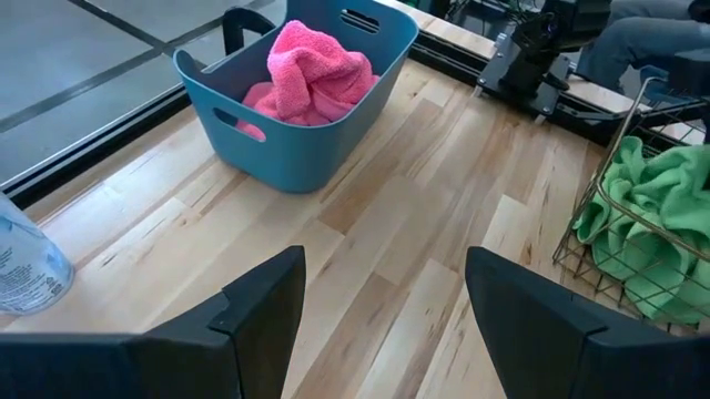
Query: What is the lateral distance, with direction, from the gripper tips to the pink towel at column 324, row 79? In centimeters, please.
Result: 5.0 centimeters left
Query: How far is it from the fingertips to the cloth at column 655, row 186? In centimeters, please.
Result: 41.5 centimeters
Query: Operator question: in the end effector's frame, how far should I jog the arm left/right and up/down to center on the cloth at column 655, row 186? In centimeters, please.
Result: 31.0 centimeters right and 5.9 centimeters down
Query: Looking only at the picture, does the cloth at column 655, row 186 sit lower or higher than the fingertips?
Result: higher
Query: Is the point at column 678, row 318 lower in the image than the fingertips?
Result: yes
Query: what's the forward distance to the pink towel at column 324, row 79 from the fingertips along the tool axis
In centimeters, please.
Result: 34.9 centimeters
